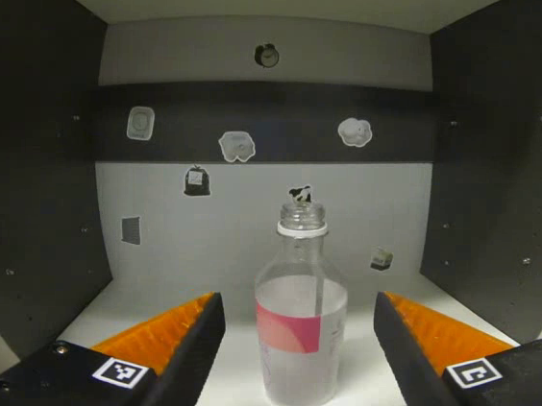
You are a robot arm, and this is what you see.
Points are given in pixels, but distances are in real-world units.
A straight line from pixel <134, 35> to pixel <335, 121> would be 303 mm long.
Taking depth into account, pixel <116, 115> and pixel <344, 259> are 382 mm apart.
From the lens, pixel <116, 115> is about 354 mm away.
Relative to the camera, pixel <344, 259> sits at a depth of 419 mm.
Comparing how far pixel <119, 117> and pixel <460, 375> are from the camera, the nearer is pixel <460, 375>.
The camera is separated from pixel <134, 35> by 324 mm.
Measured from the camera, pixel <335, 121> is 364 mm away.
